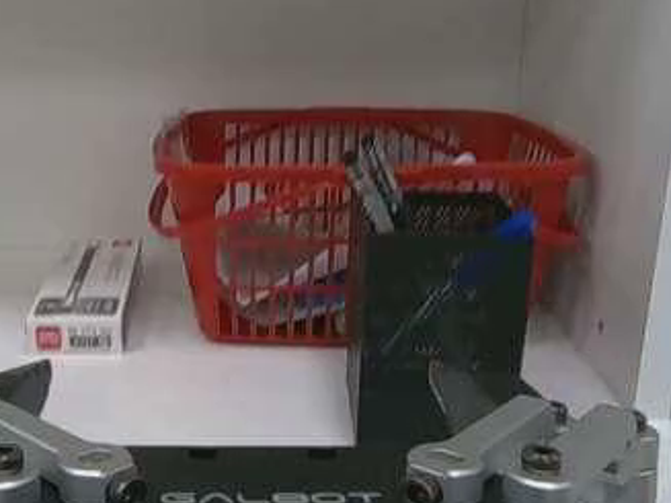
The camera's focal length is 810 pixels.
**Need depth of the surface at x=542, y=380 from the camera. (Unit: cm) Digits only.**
47

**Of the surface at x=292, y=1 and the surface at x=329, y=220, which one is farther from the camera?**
surface at x=292, y=1

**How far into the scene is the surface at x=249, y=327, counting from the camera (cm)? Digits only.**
48

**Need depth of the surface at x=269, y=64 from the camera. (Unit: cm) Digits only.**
59

